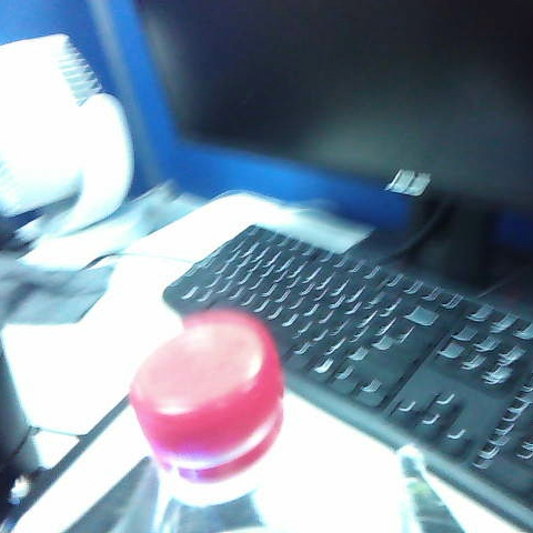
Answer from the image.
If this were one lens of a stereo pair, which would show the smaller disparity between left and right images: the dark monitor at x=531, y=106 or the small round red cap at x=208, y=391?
the dark monitor
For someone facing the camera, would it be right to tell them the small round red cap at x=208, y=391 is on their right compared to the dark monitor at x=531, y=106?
yes
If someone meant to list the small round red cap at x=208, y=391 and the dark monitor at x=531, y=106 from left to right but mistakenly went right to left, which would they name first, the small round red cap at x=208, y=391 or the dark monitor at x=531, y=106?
the dark monitor
